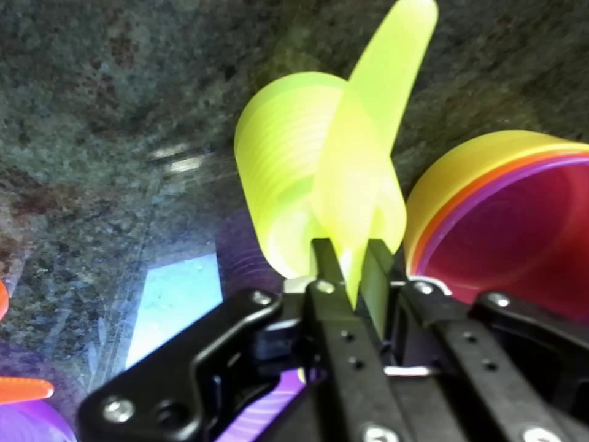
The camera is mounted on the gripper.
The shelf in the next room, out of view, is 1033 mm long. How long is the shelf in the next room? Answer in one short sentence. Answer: The shelf is 1033 mm long.
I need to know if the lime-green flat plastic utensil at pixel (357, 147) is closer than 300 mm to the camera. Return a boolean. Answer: true
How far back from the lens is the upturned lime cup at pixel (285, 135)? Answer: approx. 183 mm
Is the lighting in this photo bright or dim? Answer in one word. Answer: Bright
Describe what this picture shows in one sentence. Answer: A black gripper reaches over a dark speckled stone surface with colorful plastic cups and utensils on it.
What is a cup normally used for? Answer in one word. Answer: Drinking
